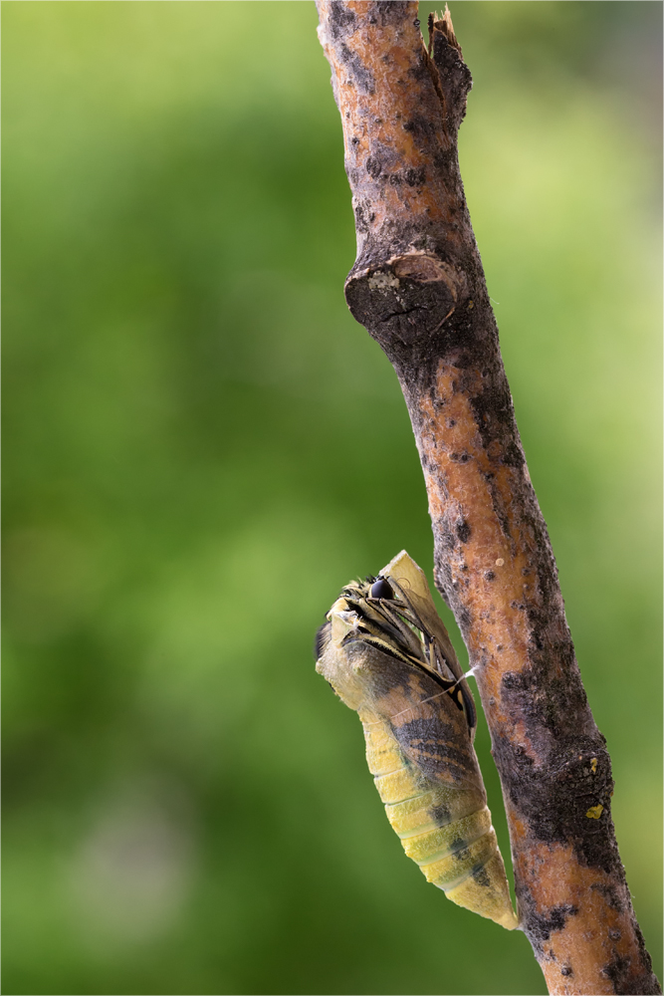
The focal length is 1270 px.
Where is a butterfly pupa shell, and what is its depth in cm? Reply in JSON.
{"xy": [417, 733], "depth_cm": 9.9}
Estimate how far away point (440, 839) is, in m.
0.096
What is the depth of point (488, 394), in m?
0.082
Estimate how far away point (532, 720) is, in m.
0.083
